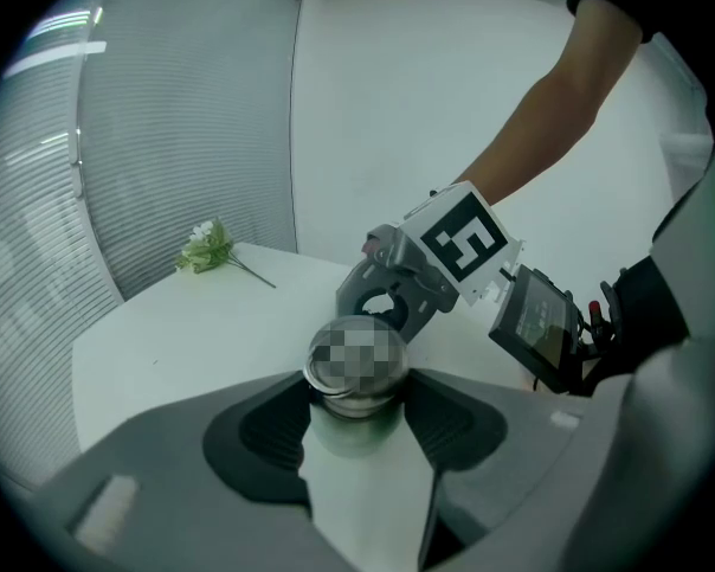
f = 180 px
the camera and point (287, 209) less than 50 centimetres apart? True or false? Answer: false
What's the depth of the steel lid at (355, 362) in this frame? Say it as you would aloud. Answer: eight centimetres
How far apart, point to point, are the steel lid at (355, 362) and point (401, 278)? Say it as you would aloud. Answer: eleven centimetres
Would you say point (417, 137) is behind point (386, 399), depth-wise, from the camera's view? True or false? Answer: true
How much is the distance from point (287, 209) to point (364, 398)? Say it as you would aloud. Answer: one hundred twenty-one centimetres
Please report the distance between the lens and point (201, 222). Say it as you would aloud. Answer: sixty centimetres
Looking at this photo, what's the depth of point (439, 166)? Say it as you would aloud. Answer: seventy-two centimetres
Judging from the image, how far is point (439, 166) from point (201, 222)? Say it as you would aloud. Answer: one hundred thirteen centimetres
